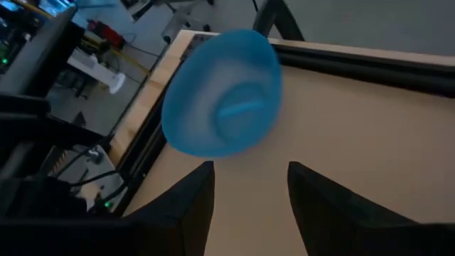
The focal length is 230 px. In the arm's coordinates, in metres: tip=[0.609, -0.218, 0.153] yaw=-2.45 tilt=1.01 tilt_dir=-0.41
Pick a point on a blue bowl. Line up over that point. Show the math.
Blue bowl: pixel (222, 104)
Spot straight below the gripper: (331, 210)
Gap right in the picture ~ -0.124 m
Gap up in the picture ~ 0.165 m
Picture right, in the arm's axes = (cos(yaw), sin(yaw)) = (cos(-2.45), sin(-2.45)) = (-0.770, -0.638)
Picture up, in the arm's axes = (-sin(yaw), cos(yaw)) = (0.638, -0.770)
Move = gap right * picture right + gap up * picture up = -0.124 * (-0.770, -0.638) + 0.165 * (0.638, -0.770) = (0.201, -0.048) m
Goal = tip + move = (0.609, -0.218) + (0.201, -0.048) = (0.810, -0.266) m
Distance to move = sqrt(0.201**2 + (-0.048)**2) = 0.207 m
Lined up before moving (within 0.02 m)? 0.207 >= 0.02, so no
